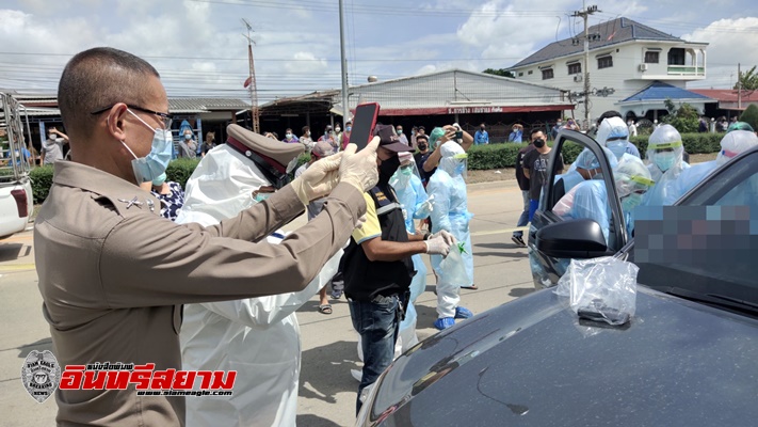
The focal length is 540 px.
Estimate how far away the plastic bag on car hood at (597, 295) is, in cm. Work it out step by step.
Edges: (554, 291), (636, 291)
Real size ≈ 28.1 cm
Apparent size = 636 - 554 = 82 px
Distance = focal length · real size / apparent size = 540 · 28.1 / 82 = 185.0 cm
